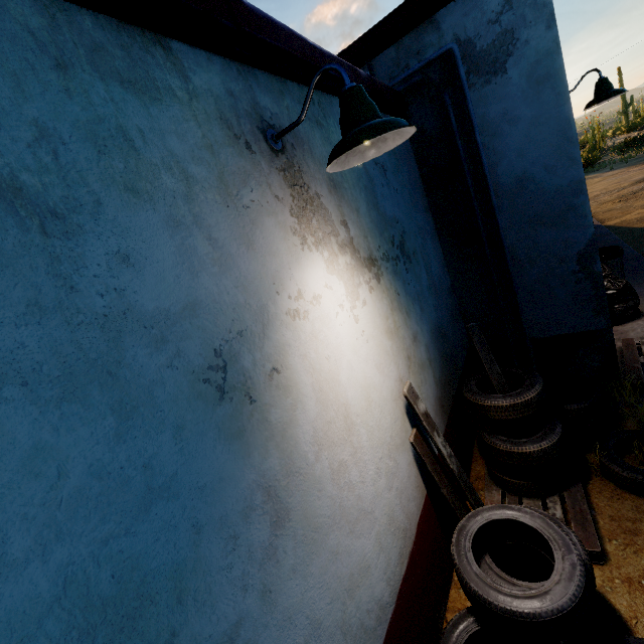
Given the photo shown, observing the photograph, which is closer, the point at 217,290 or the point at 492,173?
the point at 217,290

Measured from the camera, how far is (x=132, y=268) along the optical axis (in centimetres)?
107

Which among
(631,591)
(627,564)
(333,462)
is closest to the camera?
(333,462)

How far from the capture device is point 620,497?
2.83m

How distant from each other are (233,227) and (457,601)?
3212 millimetres

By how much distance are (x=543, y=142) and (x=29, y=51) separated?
433 centimetres

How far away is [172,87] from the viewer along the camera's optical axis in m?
1.33

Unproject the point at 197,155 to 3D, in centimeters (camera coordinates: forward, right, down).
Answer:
(137, -53, -71)

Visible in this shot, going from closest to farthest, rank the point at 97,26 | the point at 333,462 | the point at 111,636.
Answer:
1. the point at 111,636
2. the point at 97,26
3. the point at 333,462

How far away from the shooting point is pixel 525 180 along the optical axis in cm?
372

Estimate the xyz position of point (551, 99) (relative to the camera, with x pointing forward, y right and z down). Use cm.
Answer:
(336, 240, -232)

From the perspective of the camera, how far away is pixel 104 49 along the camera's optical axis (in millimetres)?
1125

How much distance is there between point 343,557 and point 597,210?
17453 millimetres

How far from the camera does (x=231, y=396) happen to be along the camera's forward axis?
1.29 metres

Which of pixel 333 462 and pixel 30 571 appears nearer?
pixel 30 571

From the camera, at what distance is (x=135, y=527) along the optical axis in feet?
3.10

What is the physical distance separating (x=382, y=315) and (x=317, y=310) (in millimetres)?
859

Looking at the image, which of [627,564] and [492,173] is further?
[492,173]

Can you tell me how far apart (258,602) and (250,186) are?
1776 millimetres

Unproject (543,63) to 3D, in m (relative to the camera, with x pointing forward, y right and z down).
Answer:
(3.29, 2.26, -2.63)

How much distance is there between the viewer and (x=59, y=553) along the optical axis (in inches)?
31.7

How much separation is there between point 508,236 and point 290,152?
3276 millimetres

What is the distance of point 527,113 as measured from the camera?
11.4 feet
